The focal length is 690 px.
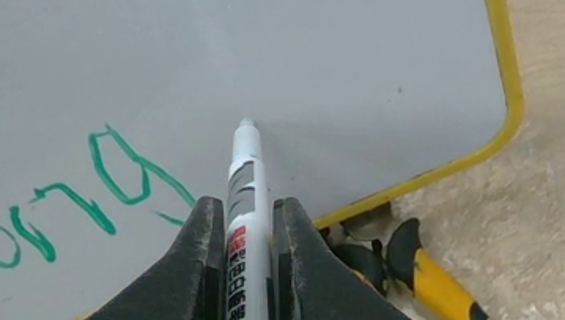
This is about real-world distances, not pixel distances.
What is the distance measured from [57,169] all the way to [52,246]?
0.117ft

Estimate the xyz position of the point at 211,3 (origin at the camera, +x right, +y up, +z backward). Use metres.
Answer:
(-0.019, 0.042, -0.184)

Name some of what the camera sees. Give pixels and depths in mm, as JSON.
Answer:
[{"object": "marker", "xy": [246, 169], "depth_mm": 171}]

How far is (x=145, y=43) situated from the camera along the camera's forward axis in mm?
189

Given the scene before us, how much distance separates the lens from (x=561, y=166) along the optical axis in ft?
0.843

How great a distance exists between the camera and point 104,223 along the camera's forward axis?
23.2cm

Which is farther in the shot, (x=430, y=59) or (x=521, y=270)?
(x=521, y=270)

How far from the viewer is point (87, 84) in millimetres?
195

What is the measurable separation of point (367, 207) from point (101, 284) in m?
0.102

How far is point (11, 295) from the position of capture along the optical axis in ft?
0.809

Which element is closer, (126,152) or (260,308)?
(260,308)

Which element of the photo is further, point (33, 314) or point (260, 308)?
point (33, 314)

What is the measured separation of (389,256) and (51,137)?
4.82 inches

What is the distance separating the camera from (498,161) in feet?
0.870

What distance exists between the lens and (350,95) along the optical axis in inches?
8.45

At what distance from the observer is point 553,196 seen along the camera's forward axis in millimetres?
253

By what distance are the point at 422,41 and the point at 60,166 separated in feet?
0.387

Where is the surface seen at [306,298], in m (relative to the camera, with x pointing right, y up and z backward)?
(0.003, -0.020, -0.098)
